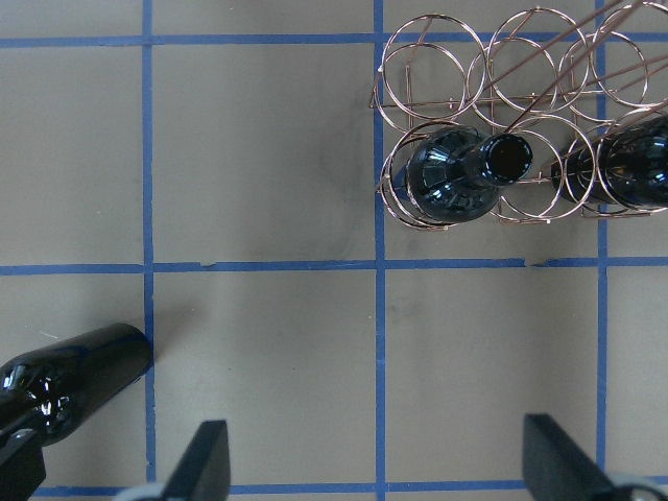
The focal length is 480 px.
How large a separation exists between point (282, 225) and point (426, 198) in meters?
0.204

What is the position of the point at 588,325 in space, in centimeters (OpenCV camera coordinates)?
(26.6, 8.3, 51.7)

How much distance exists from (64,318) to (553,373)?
0.525 m

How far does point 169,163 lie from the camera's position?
508mm

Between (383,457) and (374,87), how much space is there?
1.293 ft

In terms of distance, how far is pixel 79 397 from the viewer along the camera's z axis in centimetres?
36.1

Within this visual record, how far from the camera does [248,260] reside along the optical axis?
0.511 m

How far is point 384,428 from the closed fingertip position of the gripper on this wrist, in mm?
383

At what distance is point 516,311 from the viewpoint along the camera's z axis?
1.692ft

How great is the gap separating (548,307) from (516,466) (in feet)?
0.574

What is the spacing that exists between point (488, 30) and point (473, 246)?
0.231 meters

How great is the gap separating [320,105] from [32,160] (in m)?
0.308

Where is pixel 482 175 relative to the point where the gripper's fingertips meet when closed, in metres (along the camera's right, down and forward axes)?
(0.067, -0.099, 0.105)

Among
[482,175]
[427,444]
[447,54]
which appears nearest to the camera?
[482,175]

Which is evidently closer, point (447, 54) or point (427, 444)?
point (447, 54)

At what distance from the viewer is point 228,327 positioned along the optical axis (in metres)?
0.512

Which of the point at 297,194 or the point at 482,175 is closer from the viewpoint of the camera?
the point at 482,175

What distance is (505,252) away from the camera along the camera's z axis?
0.514 m

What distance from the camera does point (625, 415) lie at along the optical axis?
51.9cm

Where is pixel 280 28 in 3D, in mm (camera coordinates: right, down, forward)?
(-63, -230, 506)

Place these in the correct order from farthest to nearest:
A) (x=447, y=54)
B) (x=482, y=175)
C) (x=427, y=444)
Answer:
(x=427, y=444) > (x=447, y=54) > (x=482, y=175)

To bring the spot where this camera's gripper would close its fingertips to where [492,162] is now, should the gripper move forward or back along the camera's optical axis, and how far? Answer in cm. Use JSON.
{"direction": "forward", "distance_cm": 9.8}

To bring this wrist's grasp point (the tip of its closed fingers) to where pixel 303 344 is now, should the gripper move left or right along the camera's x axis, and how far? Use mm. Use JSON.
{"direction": "left", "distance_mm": 50}

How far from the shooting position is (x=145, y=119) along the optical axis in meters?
0.506

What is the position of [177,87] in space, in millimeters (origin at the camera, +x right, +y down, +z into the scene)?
(-170, -169, 506)

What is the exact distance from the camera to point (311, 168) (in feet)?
1.674
